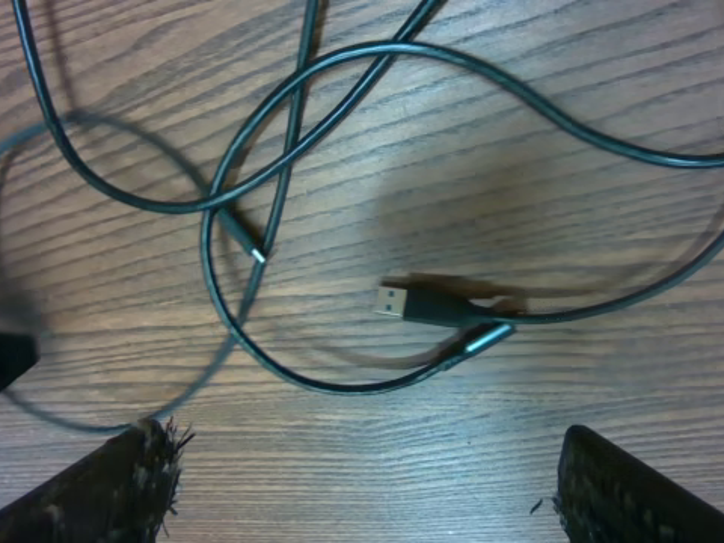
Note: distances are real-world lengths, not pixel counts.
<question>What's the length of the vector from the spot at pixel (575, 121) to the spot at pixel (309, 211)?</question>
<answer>Approximately 4.4 in</answer>
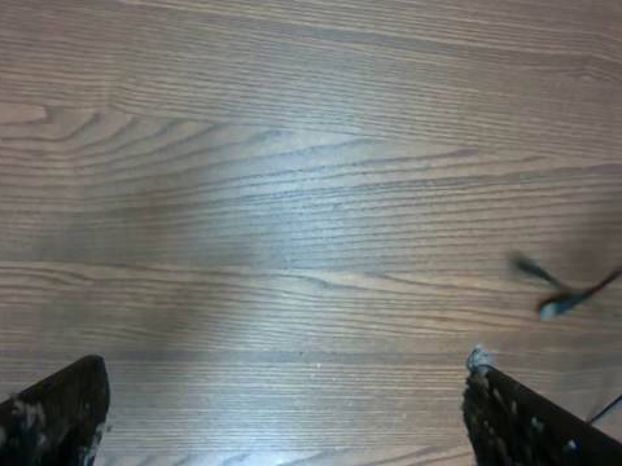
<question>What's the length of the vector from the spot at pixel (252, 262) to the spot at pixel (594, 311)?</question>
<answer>Approximately 13.7 in</answer>
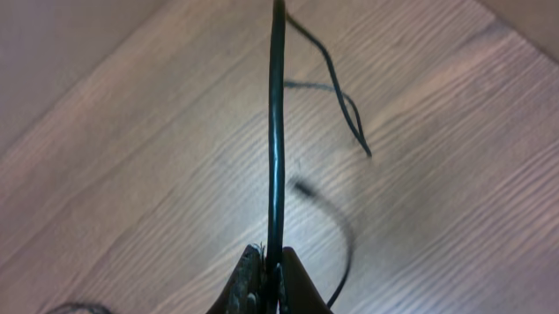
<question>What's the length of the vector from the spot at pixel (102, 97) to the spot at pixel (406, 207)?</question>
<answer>Approximately 19.5 in</answer>
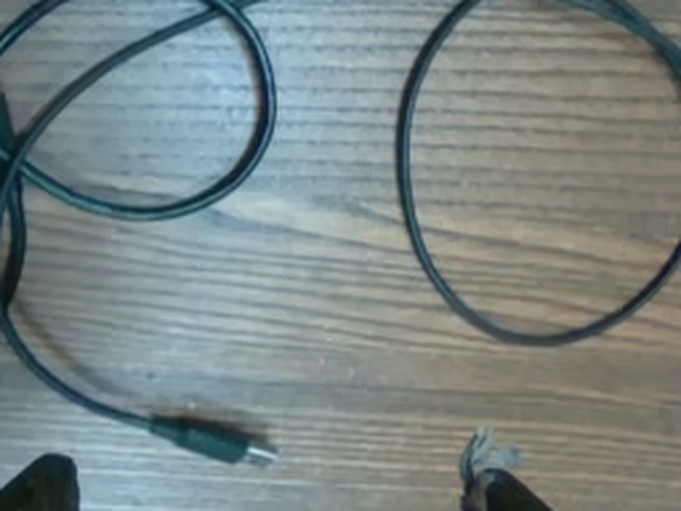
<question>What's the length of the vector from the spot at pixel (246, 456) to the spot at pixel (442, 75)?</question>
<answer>Approximately 6.6 in</answer>
